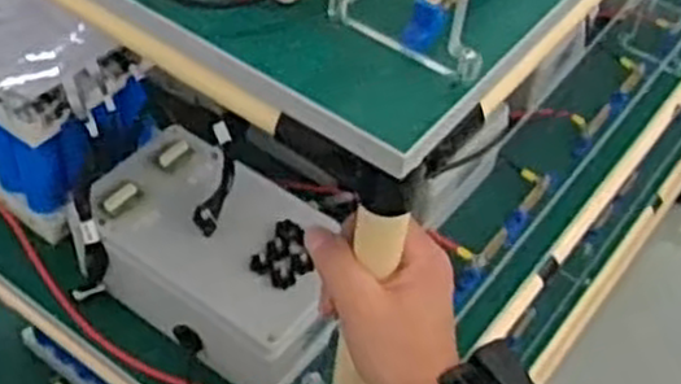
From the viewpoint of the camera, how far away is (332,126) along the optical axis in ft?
1.592

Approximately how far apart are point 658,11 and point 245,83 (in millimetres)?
960

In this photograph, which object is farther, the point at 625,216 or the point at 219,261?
the point at 625,216

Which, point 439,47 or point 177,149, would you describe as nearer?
point 439,47

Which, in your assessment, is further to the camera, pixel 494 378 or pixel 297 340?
pixel 297 340

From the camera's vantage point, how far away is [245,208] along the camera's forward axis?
920 mm

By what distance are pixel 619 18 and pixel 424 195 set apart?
1.658 ft

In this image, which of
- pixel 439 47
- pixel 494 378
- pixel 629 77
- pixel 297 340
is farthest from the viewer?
pixel 629 77

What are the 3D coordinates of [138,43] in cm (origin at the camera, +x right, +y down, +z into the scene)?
(-11.6, -8.5, 54.8)

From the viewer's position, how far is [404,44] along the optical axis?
0.520m

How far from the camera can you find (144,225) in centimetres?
90.2

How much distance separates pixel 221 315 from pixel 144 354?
0.133 m

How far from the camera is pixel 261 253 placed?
2.874 feet

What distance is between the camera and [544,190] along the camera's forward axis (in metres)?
1.093

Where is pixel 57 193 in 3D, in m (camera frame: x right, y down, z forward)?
(-0.284, 0.002, 0.955)

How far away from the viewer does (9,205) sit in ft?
3.336

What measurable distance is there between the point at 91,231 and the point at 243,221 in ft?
0.468

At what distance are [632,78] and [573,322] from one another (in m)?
0.551

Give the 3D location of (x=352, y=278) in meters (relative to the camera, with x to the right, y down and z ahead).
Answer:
(0.007, 0.049, 0.545)

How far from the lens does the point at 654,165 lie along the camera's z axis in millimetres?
1867

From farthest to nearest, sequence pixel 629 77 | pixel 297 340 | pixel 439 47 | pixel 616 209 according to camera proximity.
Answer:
pixel 616 209 → pixel 629 77 → pixel 297 340 → pixel 439 47

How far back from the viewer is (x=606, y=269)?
1759 mm

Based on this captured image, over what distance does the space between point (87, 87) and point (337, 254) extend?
1.365 feet
